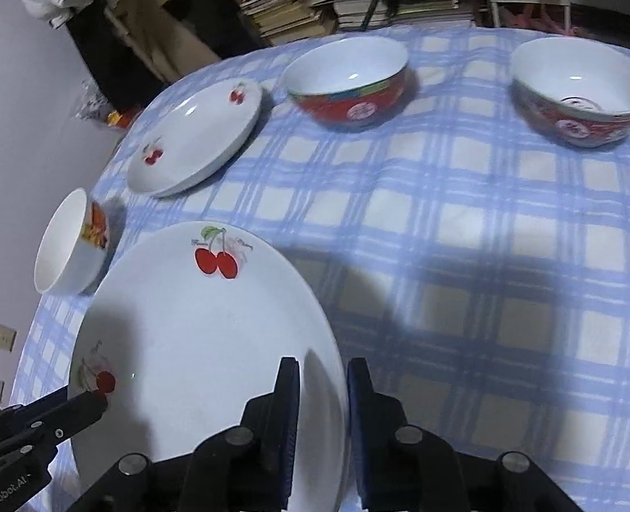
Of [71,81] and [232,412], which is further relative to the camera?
[71,81]

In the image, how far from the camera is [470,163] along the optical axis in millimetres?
227

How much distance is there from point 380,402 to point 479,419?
111 mm

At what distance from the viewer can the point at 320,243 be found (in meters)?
0.250

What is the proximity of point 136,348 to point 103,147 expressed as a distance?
126.6 centimetres

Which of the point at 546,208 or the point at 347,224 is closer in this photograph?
the point at 546,208

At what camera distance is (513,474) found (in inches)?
2.29

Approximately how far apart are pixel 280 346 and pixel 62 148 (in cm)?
130.5

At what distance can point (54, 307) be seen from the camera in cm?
40.1

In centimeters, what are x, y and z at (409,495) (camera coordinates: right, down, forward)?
(2.1, 5.2, 6.2)

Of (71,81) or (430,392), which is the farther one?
(71,81)

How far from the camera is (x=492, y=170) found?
21.9 centimetres

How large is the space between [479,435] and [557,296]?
9.1 cm

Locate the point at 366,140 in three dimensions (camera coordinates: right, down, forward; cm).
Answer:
(4.2, -9.6, 27.9)

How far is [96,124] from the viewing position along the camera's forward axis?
1.076 meters

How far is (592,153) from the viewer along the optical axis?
0.189m

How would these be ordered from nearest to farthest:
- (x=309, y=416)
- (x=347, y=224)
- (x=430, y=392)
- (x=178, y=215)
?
1. (x=309, y=416)
2. (x=430, y=392)
3. (x=347, y=224)
4. (x=178, y=215)

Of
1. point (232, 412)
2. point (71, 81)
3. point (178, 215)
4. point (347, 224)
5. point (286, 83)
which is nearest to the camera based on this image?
point (232, 412)

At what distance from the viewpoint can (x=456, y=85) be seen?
0.263 meters

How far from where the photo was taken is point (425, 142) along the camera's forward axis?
24.6cm

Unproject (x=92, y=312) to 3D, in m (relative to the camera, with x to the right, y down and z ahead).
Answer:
(-0.139, 0.033, 0.185)

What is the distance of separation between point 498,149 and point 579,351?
151mm

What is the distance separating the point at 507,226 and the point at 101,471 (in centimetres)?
29.3
